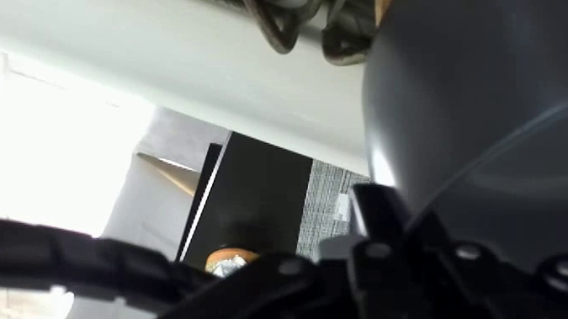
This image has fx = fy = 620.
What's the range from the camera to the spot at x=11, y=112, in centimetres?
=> Depth: 203.4 centimetres.
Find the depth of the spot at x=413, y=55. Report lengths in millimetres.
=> About 139 millimetres from the camera.
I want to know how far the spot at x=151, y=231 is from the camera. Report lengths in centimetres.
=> 191.2 centimetres or so.
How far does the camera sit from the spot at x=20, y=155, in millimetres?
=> That's 2183 millimetres.
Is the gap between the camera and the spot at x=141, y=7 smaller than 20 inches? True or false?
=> True.
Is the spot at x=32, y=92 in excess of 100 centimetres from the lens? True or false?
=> True.
